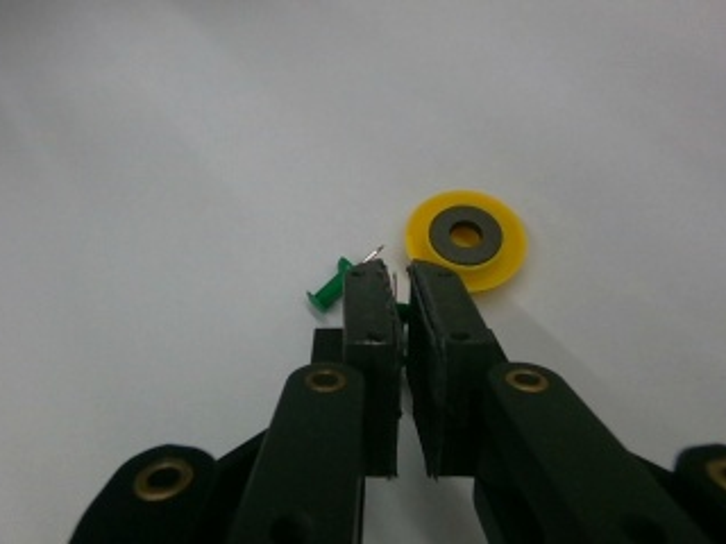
What depth would a depth sensor at the camera report for point (53,248)?
It's about 13.7cm away.

What depth would a depth sensor at the camera report for point (246,268)?
It's about 12.9cm away.

What depth would a depth sensor at the camera report for point (627,422)?
It's about 10.5cm away.

